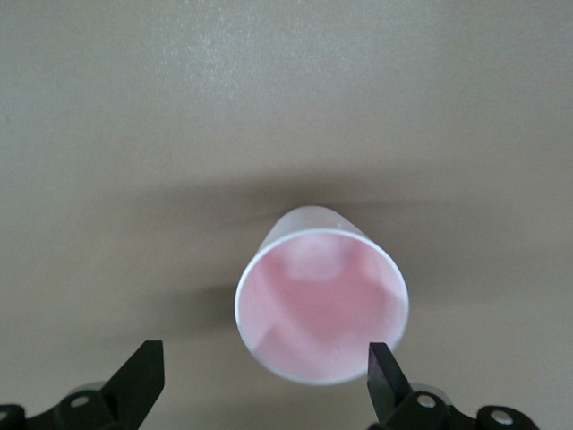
lateral correction for the pink cup near 319,318:
2.7 centimetres right
tool tip to the pink cup near 319,318 along axis:
3.3 centimetres
